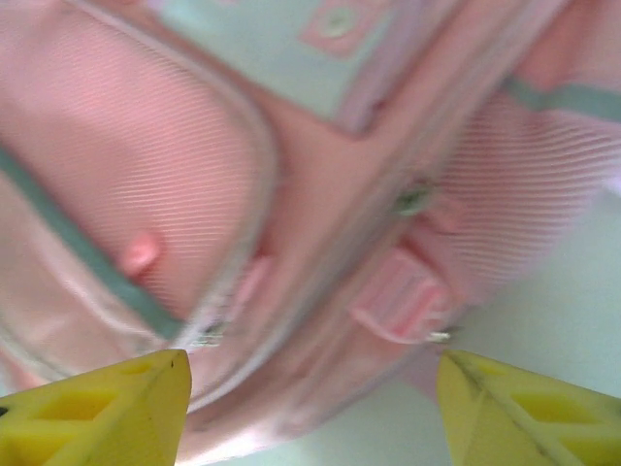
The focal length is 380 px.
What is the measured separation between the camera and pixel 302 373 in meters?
0.166

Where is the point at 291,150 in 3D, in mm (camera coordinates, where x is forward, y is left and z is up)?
(152, 7, 33)

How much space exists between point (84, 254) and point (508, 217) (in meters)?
0.179

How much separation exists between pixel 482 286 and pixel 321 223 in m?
0.069

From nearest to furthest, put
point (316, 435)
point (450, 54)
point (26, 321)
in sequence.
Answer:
point (450, 54) → point (26, 321) → point (316, 435)

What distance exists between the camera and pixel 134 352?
15.4 centimetres

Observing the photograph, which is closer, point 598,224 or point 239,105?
point 239,105

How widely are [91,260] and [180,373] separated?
4.08 inches

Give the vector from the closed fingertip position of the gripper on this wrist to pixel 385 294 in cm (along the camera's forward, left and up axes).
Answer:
(6.1, -3.0, 0.9)

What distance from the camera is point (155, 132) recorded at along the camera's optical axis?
0.160 metres

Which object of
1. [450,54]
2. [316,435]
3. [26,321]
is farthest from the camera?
[316,435]

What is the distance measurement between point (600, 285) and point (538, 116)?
0.103 metres

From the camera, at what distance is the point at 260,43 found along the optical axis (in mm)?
154

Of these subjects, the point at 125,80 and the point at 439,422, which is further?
the point at 439,422

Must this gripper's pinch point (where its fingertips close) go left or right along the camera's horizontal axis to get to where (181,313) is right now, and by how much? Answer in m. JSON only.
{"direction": "left", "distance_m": 0.052}

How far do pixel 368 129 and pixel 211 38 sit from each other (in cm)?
7.9

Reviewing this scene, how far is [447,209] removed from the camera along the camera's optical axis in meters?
0.151

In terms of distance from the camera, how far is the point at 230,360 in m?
0.161

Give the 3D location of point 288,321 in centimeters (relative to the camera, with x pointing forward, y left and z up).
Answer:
(15.5, 0.8, -3.6)

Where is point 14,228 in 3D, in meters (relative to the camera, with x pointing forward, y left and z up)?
(0.189, 0.147, 0.002)

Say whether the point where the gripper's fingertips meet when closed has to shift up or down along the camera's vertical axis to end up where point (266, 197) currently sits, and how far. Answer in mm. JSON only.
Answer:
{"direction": "up", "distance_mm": 47}

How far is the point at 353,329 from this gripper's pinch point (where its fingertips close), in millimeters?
70

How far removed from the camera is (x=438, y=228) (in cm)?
15.2

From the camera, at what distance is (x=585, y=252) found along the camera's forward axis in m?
0.193

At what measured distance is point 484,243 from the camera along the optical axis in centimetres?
14.9
